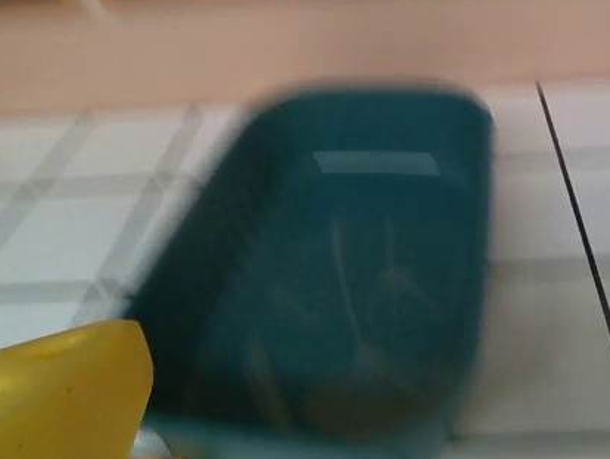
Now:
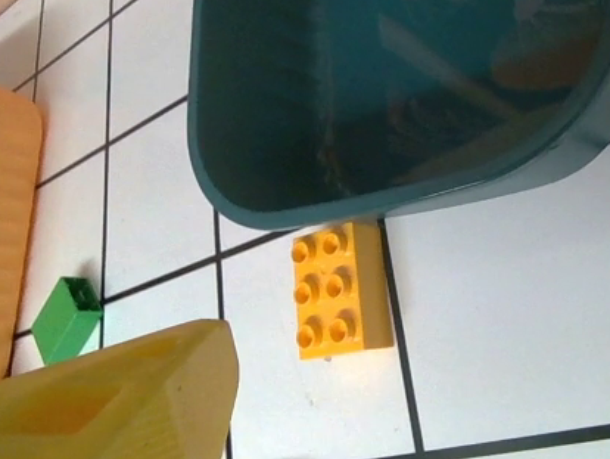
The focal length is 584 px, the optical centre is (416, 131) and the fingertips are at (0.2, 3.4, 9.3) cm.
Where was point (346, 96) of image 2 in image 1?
[214, 356]
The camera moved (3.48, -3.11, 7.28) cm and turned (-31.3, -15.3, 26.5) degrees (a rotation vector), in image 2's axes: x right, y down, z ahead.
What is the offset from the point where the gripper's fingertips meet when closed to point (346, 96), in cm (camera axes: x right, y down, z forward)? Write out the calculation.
Same point in image 1: (214, 356)
Lens distortion: small
With the camera's turn undone = (214, 356) rotated by (31.3, 15.3, -26.5) degrees = (422, 57)
Parallax in x = 422 - 346 = 76 px
Pixels from centre = 422 - 416 = 6 px
Depth = (focal length * move right - pixels from centre * move ahead) / parallax = (584 * 3.48 - 6 * 7.28) / 76 = (2032.32 - 43.68) / 76 = 1988.64 / 76 = 26.2 cm
Right of the camera = (x - centre x) * depth / focal length = (346 - 416) * 26.2 / 584 = -3.1 cm
Down from the camera = (y - centre y) * depth / focal length = (96 - 131) * 26.2 / 584 = -1.6 cm
From the fingertips = (right, down, depth) - fingertips = (-3.1, -1.6, 26.2) - (0.2, 3.4, 9.3) = (-3.3, -5.0, 16.9) cm
Between the fingers? no
